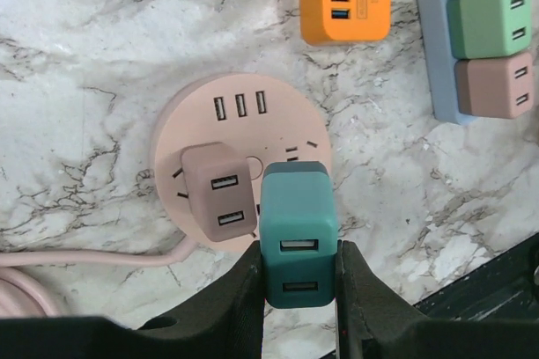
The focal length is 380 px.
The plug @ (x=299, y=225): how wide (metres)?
Probably around 0.025 m.

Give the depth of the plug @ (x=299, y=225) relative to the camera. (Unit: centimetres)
Approximately 12.1 cm.

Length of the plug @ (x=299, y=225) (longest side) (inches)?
Looks like 2.2 in.

